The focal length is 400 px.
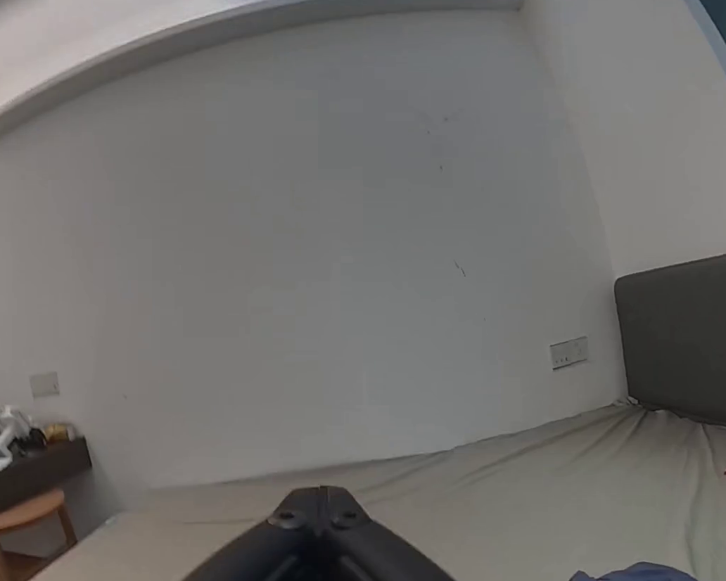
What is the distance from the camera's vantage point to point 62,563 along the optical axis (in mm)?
697

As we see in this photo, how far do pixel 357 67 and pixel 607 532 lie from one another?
177.2 centimetres

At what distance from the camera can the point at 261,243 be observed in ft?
4.75

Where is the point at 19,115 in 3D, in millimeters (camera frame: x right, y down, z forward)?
(-1705, -947, 1394)

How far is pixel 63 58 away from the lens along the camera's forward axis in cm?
136.4

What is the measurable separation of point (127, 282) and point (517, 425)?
1636mm

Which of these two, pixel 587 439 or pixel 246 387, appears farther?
pixel 246 387

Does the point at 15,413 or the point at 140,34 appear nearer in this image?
the point at 15,413

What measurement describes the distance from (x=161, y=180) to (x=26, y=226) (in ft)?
2.49

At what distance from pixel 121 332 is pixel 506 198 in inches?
63.91

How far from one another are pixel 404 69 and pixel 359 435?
1489 mm

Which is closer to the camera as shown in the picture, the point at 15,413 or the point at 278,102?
the point at 15,413

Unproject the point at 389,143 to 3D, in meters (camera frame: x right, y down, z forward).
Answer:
(0.111, -0.575, 1.506)

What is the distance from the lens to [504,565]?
628 mm

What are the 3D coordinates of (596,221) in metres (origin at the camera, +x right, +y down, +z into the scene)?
(0.993, -0.303, 1.514)

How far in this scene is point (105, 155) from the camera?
1459 millimetres

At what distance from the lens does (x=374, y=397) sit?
4.620 feet

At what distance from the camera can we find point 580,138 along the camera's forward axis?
4.982 ft

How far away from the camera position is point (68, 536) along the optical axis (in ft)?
3.21

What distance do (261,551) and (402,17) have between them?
2012 mm

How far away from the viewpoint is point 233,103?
4.922 ft
